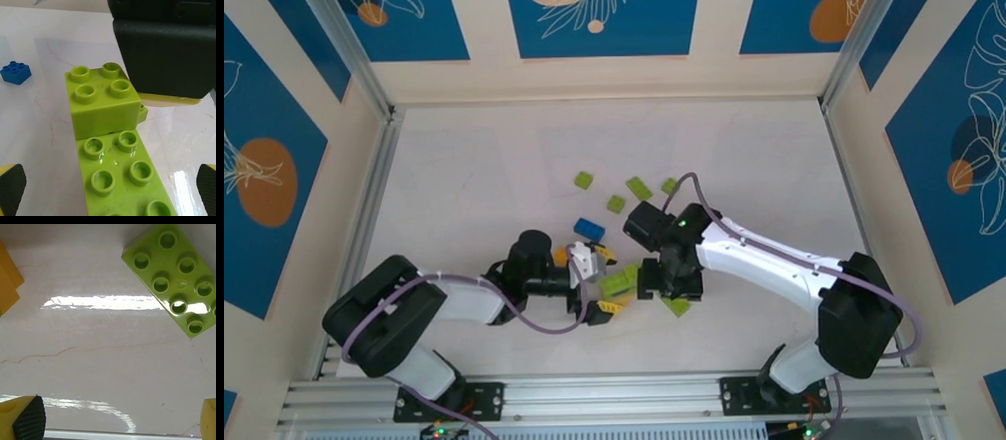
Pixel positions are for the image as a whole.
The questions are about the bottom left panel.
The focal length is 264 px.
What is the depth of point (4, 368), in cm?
20.2
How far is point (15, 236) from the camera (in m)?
0.154
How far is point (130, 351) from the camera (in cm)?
18.5
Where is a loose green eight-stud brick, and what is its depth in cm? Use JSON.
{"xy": [179, 275], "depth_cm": 13.7}
